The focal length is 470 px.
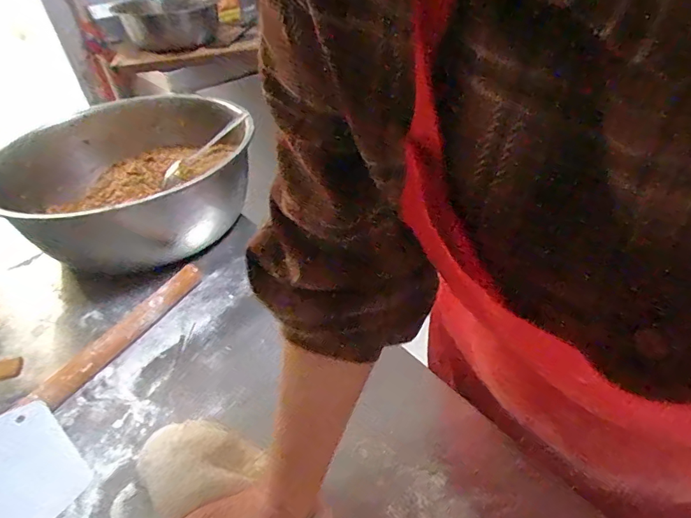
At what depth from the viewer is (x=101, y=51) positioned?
1587 millimetres

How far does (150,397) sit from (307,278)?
317mm

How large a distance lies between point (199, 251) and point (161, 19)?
3.295 ft

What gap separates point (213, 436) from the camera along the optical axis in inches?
16.65

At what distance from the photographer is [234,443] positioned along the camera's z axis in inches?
16.47

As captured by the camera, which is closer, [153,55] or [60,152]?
[60,152]

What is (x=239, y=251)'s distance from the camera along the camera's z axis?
69.0cm

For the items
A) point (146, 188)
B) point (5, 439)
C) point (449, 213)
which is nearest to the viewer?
point (449, 213)

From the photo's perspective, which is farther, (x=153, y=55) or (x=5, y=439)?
(x=153, y=55)

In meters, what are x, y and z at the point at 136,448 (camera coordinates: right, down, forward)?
(-0.196, 0.179, 0.463)

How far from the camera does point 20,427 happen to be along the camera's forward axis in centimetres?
47.1

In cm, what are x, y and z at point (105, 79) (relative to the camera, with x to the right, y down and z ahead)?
(-81.5, -61.2, 169.1)

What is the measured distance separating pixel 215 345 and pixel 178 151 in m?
0.364

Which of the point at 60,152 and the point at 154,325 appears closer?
the point at 154,325

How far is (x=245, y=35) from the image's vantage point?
1.439 meters

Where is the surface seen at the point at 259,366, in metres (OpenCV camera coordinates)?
(-0.093, 0.118, 0.524)

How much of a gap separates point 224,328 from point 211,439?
179 millimetres

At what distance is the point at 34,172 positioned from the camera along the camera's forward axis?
28.56 inches

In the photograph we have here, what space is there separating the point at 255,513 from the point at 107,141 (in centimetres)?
75.5

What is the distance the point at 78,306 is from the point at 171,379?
184mm

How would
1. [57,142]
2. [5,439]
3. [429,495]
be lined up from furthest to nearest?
[57,142]
[5,439]
[429,495]

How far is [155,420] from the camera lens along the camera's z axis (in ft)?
1.590

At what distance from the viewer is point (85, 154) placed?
0.832 m
